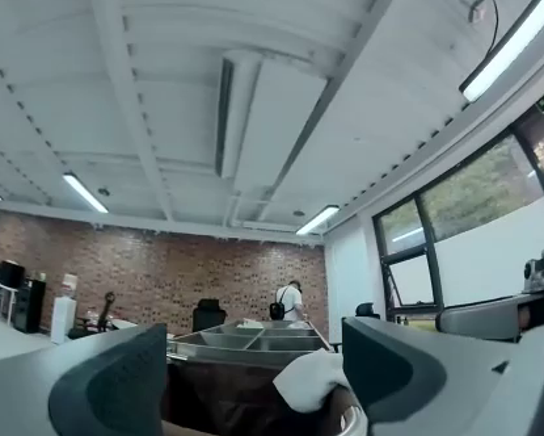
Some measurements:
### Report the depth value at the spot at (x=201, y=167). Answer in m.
2.565

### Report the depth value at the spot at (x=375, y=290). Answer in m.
3.004

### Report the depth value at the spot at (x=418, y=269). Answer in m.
2.584

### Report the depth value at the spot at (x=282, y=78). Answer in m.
1.203

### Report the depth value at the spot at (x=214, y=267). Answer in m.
3.709

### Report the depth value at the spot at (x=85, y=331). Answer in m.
1.983

